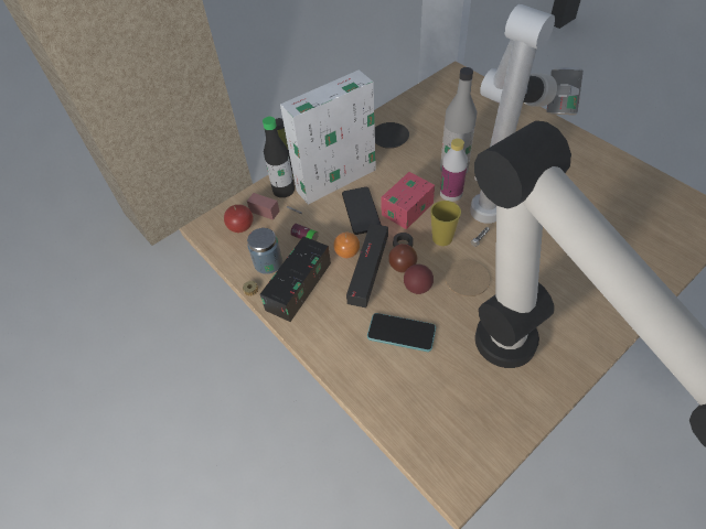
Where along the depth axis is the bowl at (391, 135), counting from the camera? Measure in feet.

5.2 feet, roughly.

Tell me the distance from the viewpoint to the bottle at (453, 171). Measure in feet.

It's roughly 4.4 feet from the lens.

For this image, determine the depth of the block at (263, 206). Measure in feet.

4.6 feet, roughly.

